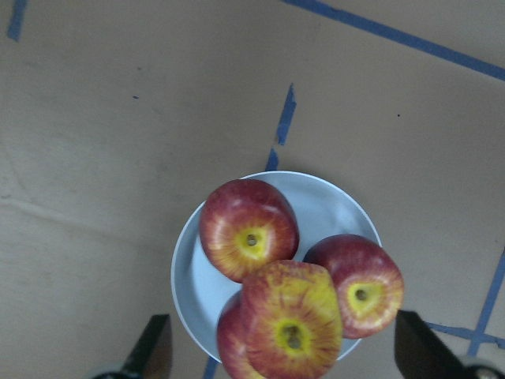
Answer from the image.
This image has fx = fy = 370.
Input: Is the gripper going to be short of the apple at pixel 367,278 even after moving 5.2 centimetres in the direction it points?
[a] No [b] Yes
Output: [b]
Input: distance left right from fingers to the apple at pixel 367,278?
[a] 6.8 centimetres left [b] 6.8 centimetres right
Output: [b]
